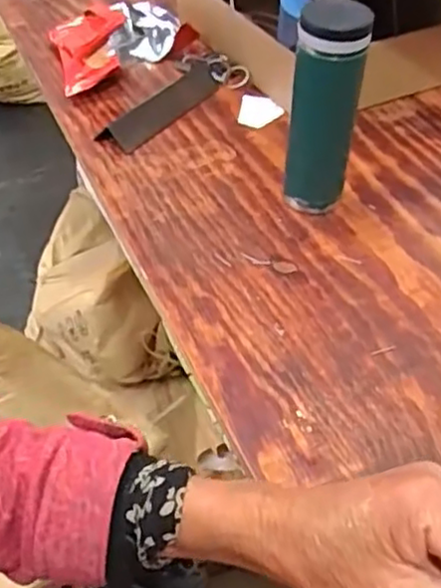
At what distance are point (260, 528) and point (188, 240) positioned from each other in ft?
1.23

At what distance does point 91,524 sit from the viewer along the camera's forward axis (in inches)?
13.02

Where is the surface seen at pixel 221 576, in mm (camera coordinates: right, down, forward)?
(1, 414, 993)

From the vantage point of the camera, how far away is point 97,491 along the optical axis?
33.3 cm

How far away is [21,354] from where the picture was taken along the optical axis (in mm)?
759

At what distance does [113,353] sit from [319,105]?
506 mm

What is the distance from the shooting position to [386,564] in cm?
29.3

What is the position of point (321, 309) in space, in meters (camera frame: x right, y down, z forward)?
(0.086, 0.014, 0.582)

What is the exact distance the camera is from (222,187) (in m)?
0.72

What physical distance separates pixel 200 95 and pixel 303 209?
265 mm

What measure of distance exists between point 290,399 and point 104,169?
362 millimetres

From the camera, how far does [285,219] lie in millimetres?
676

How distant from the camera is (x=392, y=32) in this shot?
0.80m

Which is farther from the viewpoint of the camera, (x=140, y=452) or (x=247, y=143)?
(x=247, y=143)

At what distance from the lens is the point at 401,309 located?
0.59 meters

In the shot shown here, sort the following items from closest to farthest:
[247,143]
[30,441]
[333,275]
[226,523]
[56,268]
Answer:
1. [226,523]
2. [30,441]
3. [333,275]
4. [247,143]
5. [56,268]

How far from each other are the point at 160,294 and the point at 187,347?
7.1cm

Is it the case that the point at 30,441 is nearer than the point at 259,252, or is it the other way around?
the point at 30,441

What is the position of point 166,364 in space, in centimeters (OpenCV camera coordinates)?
(-7.9, 10.4, 100.2)

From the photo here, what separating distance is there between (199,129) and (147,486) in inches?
21.64

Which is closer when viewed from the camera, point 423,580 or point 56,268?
point 423,580

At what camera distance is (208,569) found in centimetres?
101.3

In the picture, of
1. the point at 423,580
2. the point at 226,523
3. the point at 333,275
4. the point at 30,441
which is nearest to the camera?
the point at 423,580
